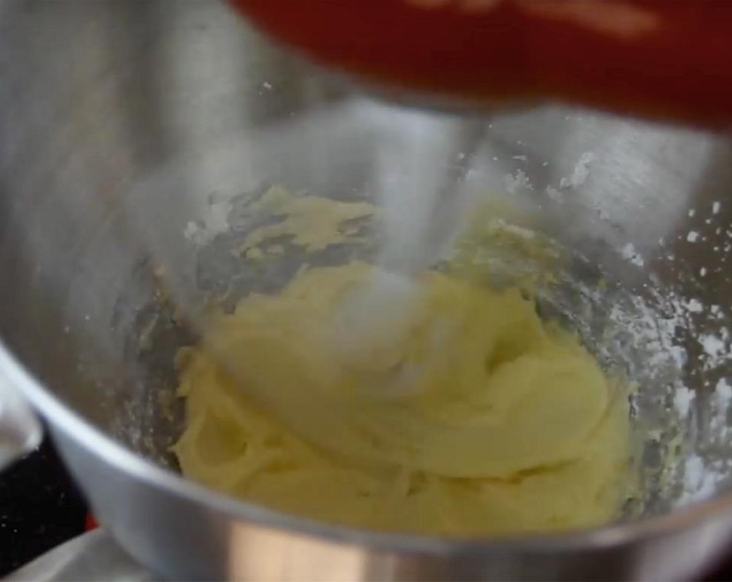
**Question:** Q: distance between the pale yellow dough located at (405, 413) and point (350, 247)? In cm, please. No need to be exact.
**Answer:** 6 cm

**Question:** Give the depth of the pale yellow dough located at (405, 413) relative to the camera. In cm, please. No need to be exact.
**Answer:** 46 cm

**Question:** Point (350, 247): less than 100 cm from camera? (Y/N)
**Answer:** Y

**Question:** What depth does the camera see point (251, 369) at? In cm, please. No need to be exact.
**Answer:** 47 cm

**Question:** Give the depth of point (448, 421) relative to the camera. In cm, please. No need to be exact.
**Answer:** 46 cm

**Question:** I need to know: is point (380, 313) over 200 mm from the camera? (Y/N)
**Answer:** Y

